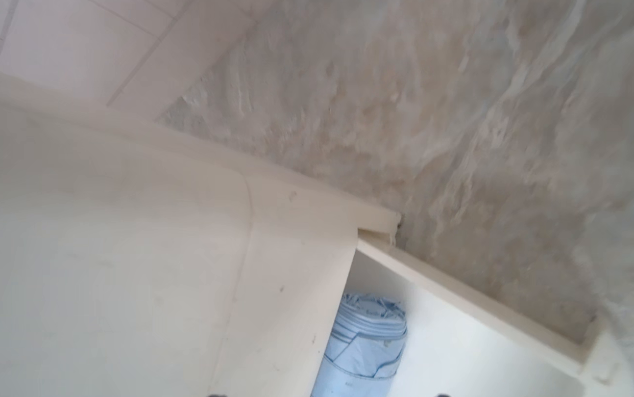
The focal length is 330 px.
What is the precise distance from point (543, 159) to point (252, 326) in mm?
187

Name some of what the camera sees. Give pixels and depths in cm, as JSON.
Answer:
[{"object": "light blue folded umbrella", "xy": [353, 393], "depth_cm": 19.8}]

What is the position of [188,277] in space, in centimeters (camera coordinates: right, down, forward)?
(-4.3, 2.5, 11.1)

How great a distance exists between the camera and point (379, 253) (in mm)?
177

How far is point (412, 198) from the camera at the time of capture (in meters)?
0.247

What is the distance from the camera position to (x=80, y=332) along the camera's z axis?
0.090 metres

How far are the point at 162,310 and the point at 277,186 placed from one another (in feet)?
0.208

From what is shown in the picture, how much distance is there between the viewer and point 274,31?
37.6cm

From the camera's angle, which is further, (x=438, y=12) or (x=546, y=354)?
(x=438, y=12)

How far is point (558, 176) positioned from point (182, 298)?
20.7 cm

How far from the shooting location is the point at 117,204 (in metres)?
0.092

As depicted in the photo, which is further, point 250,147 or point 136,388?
point 250,147

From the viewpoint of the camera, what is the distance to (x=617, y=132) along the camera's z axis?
17.5 cm

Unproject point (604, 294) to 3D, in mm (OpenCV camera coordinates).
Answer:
(154, 48, 169)

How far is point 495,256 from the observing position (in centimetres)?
20.6

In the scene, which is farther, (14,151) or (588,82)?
(588,82)

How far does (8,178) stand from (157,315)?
0.053 m

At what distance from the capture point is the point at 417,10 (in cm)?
26.2
